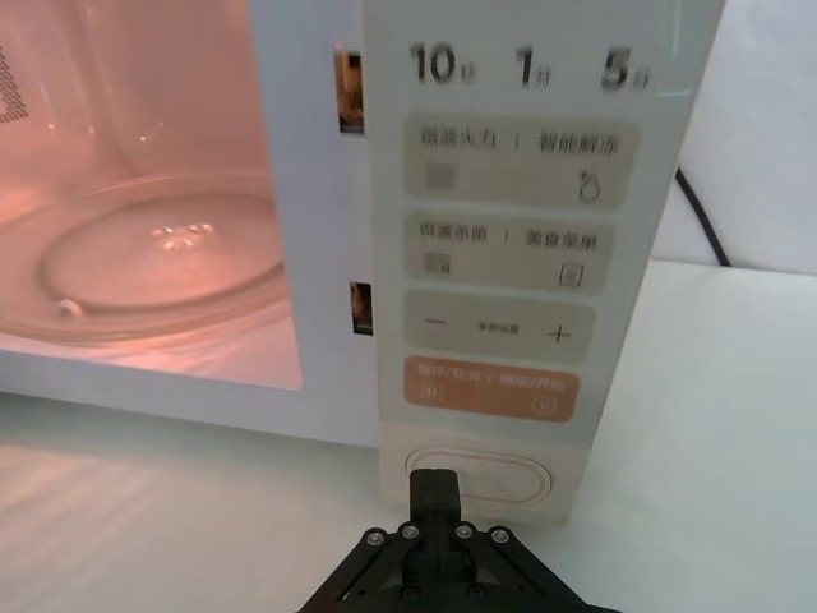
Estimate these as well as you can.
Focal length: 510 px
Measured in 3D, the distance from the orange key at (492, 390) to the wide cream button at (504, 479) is 5 centimeters.
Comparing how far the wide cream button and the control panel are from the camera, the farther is the wide cream button.
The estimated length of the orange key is 6 centimeters.
